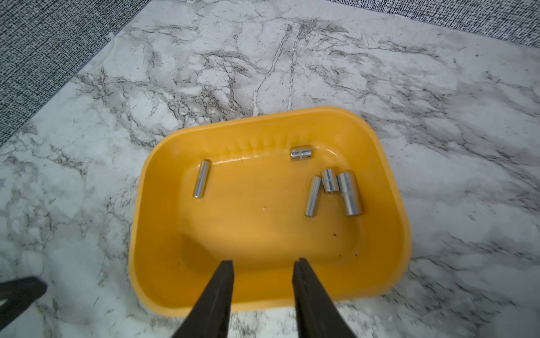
[request] Sideways move to line up with the short socket at 301,153, please. Report lengths in inches.
[reply] 1.8 inches right
[request] What lateral correction lines the TCP up with the yellow-orange storage box at 146,205? Report lengths in inches.
[reply] 4.7 inches left
[request] How far does the arm still need to advance before the fingertips are even with the long socket at 201,182? Report lengths in inches.
[reply] around 5.7 inches
[request] gripper pushed 2 inches where it points... still short of the yellow-orange storage box at 146,205? Write 1 for yes and 0 for no.
[reply] 1
[request] What lateral correction lines the TCP up with the long socket at 201,182? Report lengths in inches.
[reply] 3.2 inches left
[request] How much further along its pointing direction must the tool tip go to reach the level of the short socket at 301,153? Report lengths in inches.
[reply] around 6.2 inches
